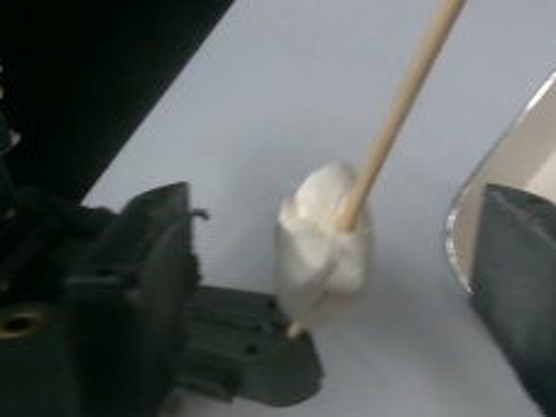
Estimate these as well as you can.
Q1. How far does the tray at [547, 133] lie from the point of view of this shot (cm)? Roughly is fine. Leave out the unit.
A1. 18

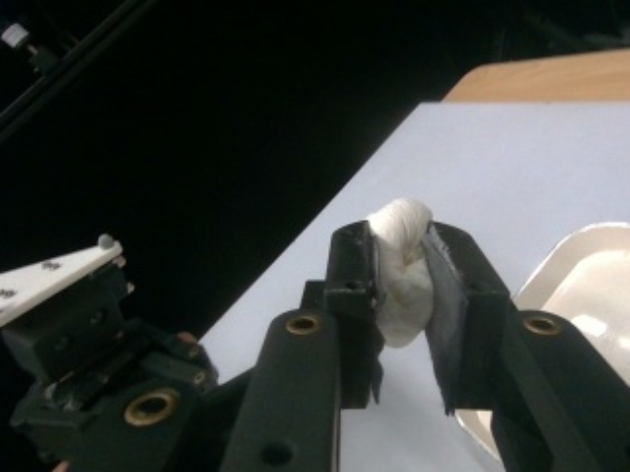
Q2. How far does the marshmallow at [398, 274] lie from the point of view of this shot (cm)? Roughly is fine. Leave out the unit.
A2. 10

